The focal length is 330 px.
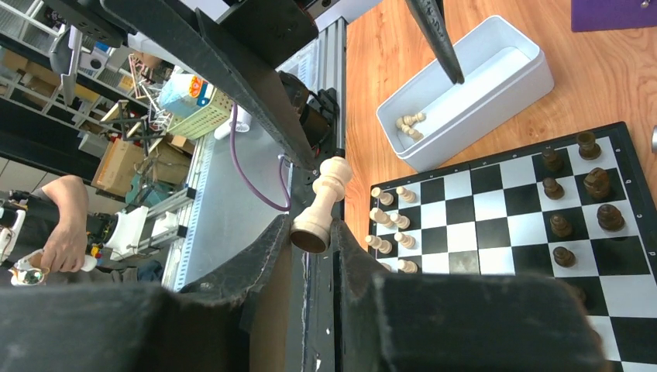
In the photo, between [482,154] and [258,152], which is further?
[258,152]

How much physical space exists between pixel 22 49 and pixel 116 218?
3995mm

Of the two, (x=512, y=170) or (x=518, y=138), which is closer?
(x=512, y=170)

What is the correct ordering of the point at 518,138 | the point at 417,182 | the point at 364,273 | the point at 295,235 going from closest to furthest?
the point at 364,273 < the point at 295,235 < the point at 518,138 < the point at 417,182

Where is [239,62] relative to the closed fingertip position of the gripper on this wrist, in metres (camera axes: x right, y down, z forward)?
(-0.038, -0.081, 0.022)

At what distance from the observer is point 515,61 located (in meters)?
0.418

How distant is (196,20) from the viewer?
0.154m

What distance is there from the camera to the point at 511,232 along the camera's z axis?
334 millimetres

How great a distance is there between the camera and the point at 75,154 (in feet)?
12.992

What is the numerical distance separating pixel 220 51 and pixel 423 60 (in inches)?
17.68

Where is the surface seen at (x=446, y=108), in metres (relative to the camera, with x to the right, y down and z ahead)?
(0.169, -0.106, 0.463)

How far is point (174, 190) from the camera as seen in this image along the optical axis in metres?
3.045

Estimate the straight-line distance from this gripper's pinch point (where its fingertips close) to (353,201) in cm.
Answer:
37.0

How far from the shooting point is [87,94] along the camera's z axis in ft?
13.402

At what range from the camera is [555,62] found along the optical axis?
38.6 cm

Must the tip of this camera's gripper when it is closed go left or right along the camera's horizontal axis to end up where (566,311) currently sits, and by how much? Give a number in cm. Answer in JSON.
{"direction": "right", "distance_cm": 2.9}

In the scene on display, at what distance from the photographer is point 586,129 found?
338mm

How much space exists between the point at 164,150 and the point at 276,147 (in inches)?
106.58

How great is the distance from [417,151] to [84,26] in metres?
0.436

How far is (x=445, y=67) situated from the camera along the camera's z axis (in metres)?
0.154

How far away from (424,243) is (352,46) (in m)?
0.459

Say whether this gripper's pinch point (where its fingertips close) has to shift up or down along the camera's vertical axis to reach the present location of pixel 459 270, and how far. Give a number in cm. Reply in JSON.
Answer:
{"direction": "down", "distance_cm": 7.4}

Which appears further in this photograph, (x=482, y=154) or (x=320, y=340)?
(x=320, y=340)

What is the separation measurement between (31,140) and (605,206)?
4912 mm

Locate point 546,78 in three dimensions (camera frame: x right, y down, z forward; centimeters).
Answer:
(24.1, -11.5, 35.8)

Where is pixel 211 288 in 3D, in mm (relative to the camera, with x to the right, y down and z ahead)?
(-24, 22, 70)

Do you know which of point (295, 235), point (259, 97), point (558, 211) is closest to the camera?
point (295, 235)
